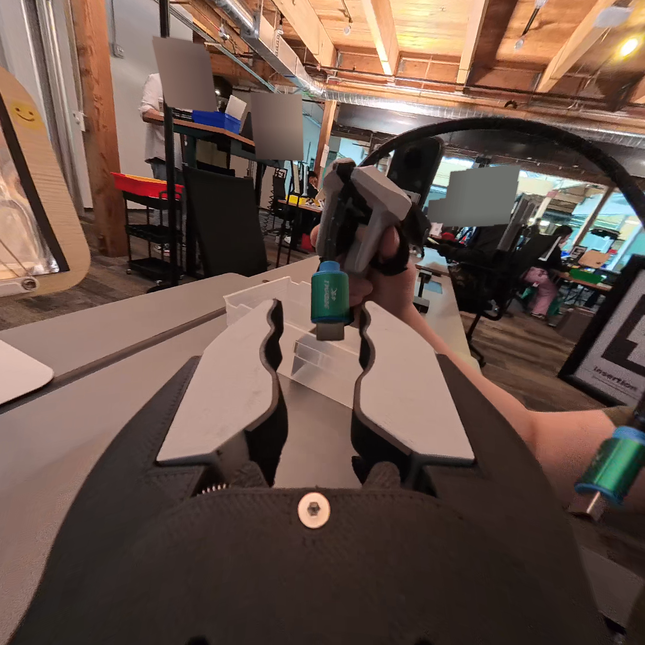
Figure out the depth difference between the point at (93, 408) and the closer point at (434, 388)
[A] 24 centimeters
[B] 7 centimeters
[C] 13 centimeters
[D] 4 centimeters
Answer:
[A] 24 centimeters
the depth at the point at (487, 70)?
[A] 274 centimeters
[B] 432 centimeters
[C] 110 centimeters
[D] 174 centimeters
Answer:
[B] 432 centimeters
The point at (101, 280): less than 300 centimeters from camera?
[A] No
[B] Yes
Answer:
[B] Yes
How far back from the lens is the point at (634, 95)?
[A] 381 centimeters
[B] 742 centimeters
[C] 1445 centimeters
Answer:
[A] 381 centimeters
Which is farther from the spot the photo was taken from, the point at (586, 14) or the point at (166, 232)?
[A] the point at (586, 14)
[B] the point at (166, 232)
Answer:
[A] the point at (586, 14)
